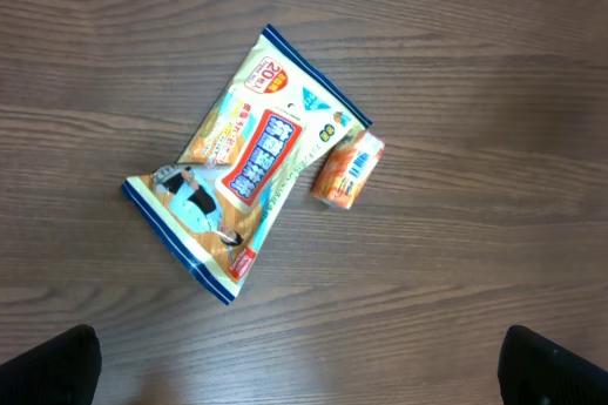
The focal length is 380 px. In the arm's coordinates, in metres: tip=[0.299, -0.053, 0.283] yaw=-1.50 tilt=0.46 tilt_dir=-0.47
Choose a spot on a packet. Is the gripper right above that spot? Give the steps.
Packet: at (209, 200)
Where the gripper would land: (220, 233)
Gap right in the picture ≈ -0.009 m
Gap up in the picture ≈ 0.028 m
Picture right, in the arm's axes = (cos(yaw), sin(yaw)) = (cos(-1.50), sin(-1.50)) = (0.071, -0.997)
Picture up, in the arm's axes = (-sin(yaw), cos(yaw)) = (0.997, 0.071)
Move = gap right * picture right + gap up * picture up = -0.009 * (0.071, -0.997) + 0.028 * (0.997, 0.071) = (0.027, 0.011) m
New position = tip + move = (0.299, -0.053) + (0.027, 0.011) = (0.326, -0.042) m
Length of the move = sqrt(0.027^2 + 0.011^2) = 0.029 m
Lined up (within 0.02 m)? 0.029 >= 0.02, so no
